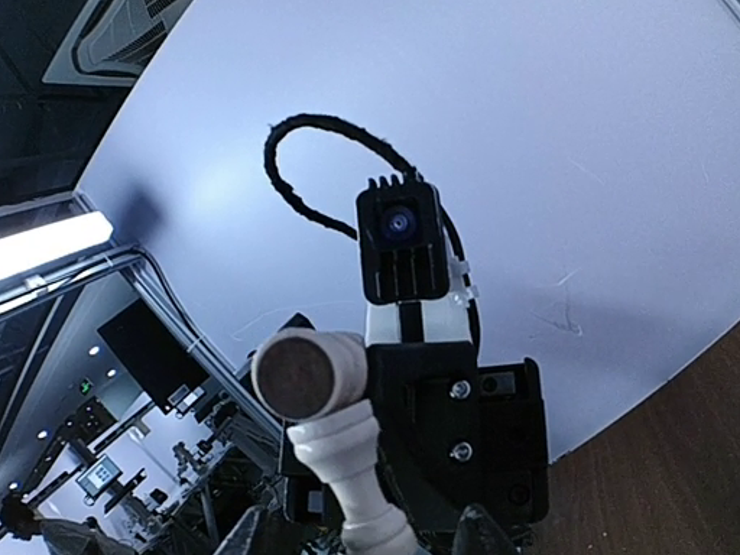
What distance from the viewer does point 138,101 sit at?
0.731 metres

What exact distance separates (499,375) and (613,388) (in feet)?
2.042

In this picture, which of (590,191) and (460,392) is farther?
(590,191)

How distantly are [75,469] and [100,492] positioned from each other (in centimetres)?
25.1

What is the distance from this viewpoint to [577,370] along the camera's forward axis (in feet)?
2.304

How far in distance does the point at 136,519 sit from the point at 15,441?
203.8 centimetres

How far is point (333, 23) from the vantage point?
633 mm

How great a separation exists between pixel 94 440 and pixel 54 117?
2.668m

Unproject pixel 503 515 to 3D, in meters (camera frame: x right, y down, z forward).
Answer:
(0.046, 0.082, 0.152)

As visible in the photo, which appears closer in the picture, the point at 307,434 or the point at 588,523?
the point at 307,434

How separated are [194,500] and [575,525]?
343.5 cm

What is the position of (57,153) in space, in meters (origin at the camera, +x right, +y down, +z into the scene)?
(-1.765, -0.690, 2.322)

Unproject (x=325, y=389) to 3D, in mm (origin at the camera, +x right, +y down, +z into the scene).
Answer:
(-7, 19, 81)

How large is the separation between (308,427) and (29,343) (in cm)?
454.2

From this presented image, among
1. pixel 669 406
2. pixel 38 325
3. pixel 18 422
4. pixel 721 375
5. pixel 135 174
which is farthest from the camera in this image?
pixel 18 422

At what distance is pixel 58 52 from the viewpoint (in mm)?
1697

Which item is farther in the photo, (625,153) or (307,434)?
(625,153)

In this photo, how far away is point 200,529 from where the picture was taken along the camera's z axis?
3156mm

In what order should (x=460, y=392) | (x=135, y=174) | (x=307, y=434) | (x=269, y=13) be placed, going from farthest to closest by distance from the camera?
(x=135, y=174) > (x=269, y=13) > (x=460, y=392) > (x=307, y=434)

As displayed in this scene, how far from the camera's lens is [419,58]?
2.048 ft

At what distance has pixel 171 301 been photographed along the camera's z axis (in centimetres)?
82.5

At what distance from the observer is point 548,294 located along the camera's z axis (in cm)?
68.0

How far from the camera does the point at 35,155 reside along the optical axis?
7.124 feet
